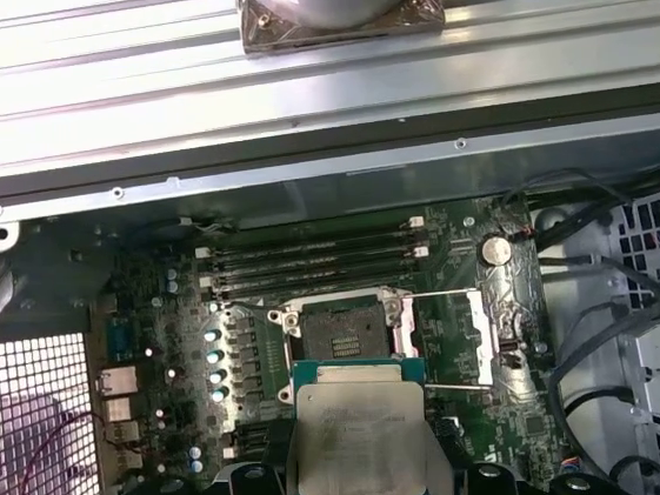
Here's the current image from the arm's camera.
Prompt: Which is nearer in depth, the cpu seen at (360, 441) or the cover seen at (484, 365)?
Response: The cpu.

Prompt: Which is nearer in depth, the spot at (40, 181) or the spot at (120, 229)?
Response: The spot at (40, 181).

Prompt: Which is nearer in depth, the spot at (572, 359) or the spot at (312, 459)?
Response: The spot at (312, 459).

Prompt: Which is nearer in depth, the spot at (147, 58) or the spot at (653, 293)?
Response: The spot at (653, 293).

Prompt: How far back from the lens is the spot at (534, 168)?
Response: 26.1 cm.

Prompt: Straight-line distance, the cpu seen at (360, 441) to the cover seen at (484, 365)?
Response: 19.2 cm.

